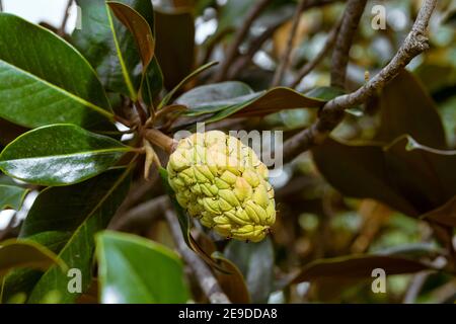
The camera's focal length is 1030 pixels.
how wide the magnolia fruit cone at 223,185 is? (in mm) No need to be exact. Answer: 56mm
Check the length of the magnolia fruit cone at 223,185. (in mm) No need to be exact. Answer: 79mm
What is the depth value of the glossy green leaf at 242,101? (in mm) No need to be exact. Answer: 714mm
I want to know how far the magnolia fruit cone at 223,185 is from the camera. (in mm) No need to be exact. Answer: 640mm
Please determine how far apart the magnolia fruit cone at 223,185 and the glossy green leaf at 242,101 are. (in mm) No need to be exact. Answer: 94mm
